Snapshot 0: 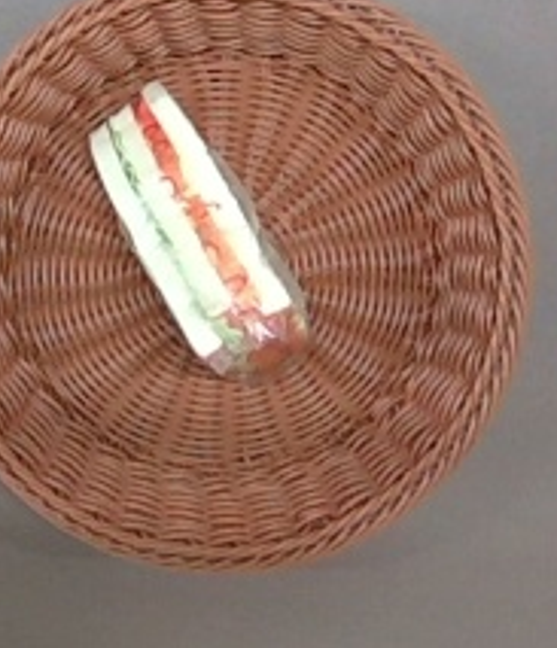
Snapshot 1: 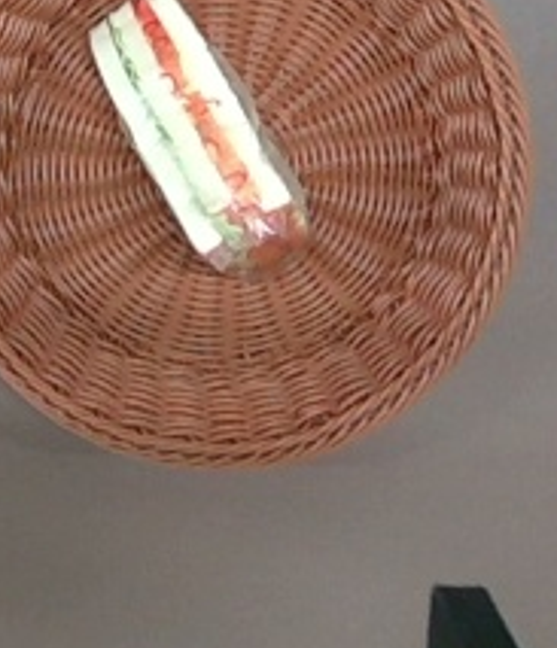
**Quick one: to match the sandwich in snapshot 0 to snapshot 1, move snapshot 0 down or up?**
Up.

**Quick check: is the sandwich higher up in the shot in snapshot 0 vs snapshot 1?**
No.

